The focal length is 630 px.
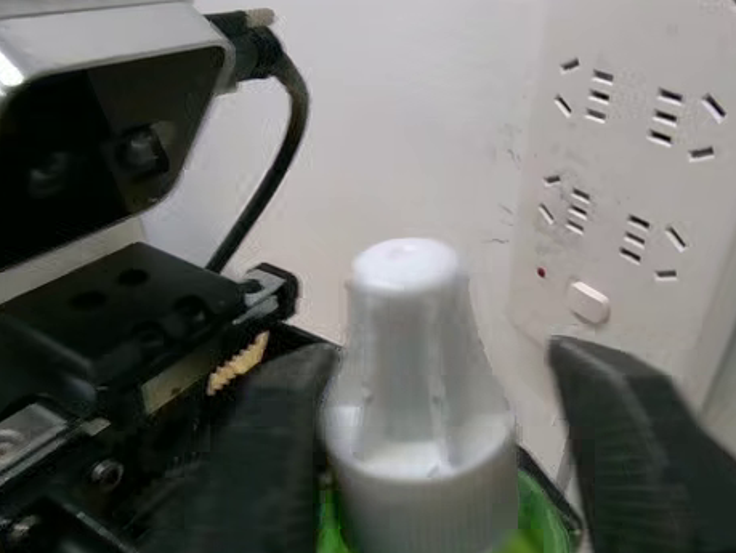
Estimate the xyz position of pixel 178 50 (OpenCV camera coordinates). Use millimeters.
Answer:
(-28, -34, 96)

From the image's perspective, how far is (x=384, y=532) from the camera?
3.24 inches

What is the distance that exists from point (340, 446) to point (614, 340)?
16.6 centimetres

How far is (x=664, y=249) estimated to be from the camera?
193 millimetres

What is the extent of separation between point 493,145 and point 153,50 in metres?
0.205

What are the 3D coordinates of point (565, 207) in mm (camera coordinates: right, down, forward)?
(69, -24, 221)

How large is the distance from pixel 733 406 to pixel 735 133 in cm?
10.6

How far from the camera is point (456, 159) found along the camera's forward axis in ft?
0.979

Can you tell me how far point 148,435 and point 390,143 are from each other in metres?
0.244

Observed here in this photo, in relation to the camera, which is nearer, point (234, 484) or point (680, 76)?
point (234, 484)

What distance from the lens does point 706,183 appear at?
176 millimetres

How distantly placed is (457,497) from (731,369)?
18.0 cm

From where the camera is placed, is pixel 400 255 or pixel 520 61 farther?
pixel 520 61

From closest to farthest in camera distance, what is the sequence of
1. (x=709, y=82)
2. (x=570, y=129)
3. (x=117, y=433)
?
(x=117, y=433), (x=709, y=82), (x=570, y=129)

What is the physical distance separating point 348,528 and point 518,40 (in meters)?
0.216

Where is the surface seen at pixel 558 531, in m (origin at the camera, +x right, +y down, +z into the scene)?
(0.030, 0.041, 0.099)

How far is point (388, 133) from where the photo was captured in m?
0.335

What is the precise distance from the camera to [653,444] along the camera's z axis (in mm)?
67

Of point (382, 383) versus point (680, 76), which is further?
point (680, 76)

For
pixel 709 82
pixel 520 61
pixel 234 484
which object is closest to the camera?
pixel 234 484

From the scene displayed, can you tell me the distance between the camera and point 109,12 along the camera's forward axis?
0.091 metres

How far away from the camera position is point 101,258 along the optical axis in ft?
0.452

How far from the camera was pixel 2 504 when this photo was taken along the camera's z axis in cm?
9.7
